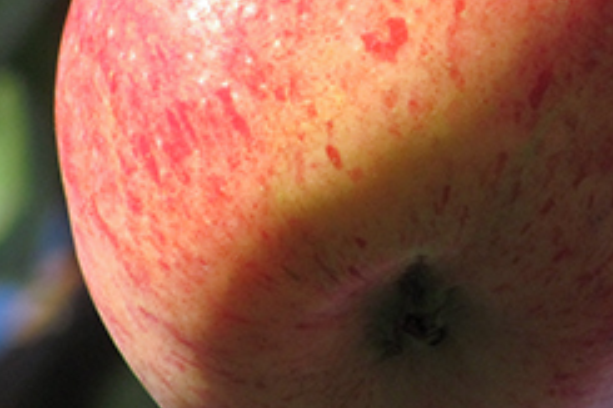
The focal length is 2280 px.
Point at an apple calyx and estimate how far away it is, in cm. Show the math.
Pixel: (414, 311)
Edge pixels: (389, 356), (436, 271)
Size in pixels = √((436 − 389)² + (356 − 271)²) = 97 px
Real size ≈ 1.0 cm
Depth = focal length × real size ÷ size in pixels = 2280 × 1.0 ÷ 97 = 23.5 cm
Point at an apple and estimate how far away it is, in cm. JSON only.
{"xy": [406, 136], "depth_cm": 21.5}
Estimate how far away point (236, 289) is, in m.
0.225
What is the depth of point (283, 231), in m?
0.220
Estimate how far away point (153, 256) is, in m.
0.227
